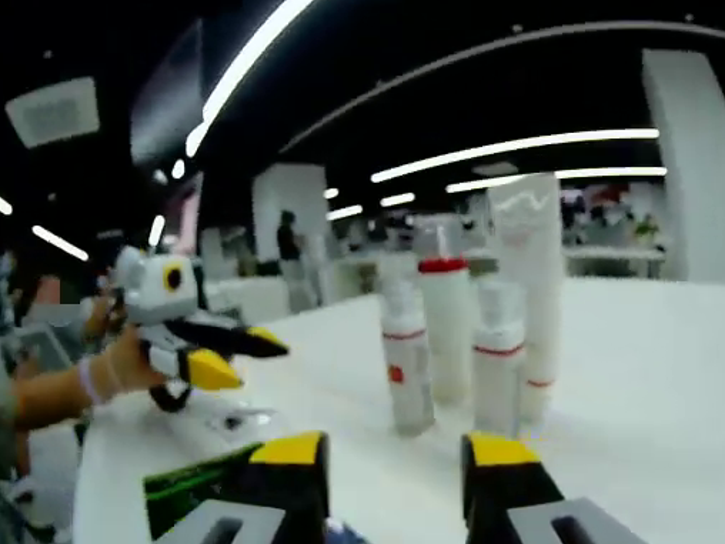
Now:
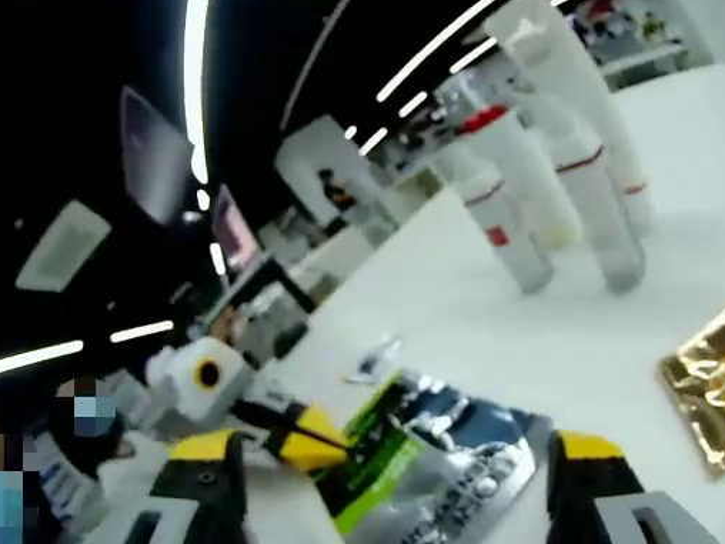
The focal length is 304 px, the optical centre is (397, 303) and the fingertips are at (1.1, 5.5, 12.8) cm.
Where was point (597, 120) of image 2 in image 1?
[533, 317]
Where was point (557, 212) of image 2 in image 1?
[458, 374]
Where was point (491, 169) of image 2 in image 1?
[419, 316]
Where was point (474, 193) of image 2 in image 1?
[393, 330]
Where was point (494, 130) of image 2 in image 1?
[441, 282]
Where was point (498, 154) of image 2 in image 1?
[432, 307]
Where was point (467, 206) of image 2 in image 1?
[383, 335]
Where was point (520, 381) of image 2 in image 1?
[358, 507]
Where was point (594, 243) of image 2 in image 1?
[476, 418]
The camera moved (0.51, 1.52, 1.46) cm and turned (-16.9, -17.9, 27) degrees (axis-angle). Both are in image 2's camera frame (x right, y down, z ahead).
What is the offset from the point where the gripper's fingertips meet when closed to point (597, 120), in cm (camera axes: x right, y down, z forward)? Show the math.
In image 1: (533, 317)
Lens distortion: too large to triangulate
Depth by eye ≈ 13.6 cm
Right of the camera ≈ 12.8 cm
Down from the camera ≈ -11.7 cm
From the fingertips = (right, down, depth) - fingertips = (12.8, -11.7, 13.6) - (1.1, 5.5, 12.8) = (11.7, -17.2, 0.8) cm
Between the fingers? no
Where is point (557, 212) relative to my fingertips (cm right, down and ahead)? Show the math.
In image 1: (458, 374)
Lens distortion: too large to triangulate
Depth by eye ≈ 21.8 cm
Right of the camera ≈ 13.2 cm
Down from the camera ≈ -7.6 cm
From the fingertips = (right, down, depth) - fingertips = (13.2, -7.6, 21.8) - (1.1, 5.5, 12.8) = (12.1, -13.1, 9.0) cm
Between the fingers? no
